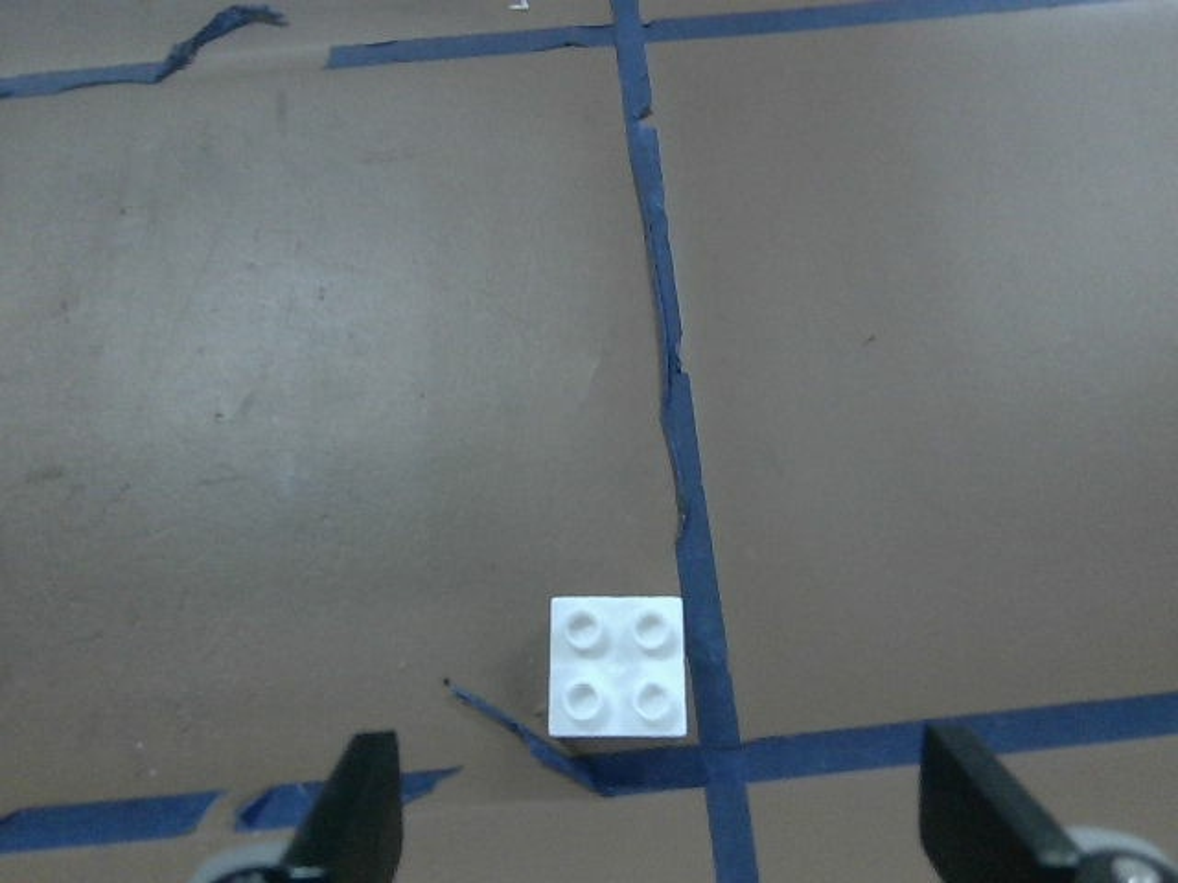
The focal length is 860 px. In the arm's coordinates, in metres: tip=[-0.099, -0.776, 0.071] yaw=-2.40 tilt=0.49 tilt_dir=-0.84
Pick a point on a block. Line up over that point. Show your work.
Block: at (615, 657)
Going straight down, the gripper lands at: (642, 758)
Error right in the picture ≈ -0.007 m
Error up in the picture ≈ 0.022 m
Picture right, in the arm's axes = (cos(yaw), sin(yaw)) = (cos(-2.40), sin(-2.40)) = (-0.737, -0.675)
Picture up, in the arm's axes = (-sin(yaw), cos(yaw)) = (0.675, -0.737)
Move = error right · picture right + error up · picture up = -0.007 · (-0.737, -0.675) + 0.022 · (0.675, -0.737) = (0.020, -0.011) m
Target = tip + move = (-0.099, -0.776) + (0.020, -0.011) = (-0.079, -0.787) m
Distance to move = √(0.020² + (-0.011)²) = 0.023 m
Lined up already (within 0.02 m)? 0.023 ≥ 0.02, so no
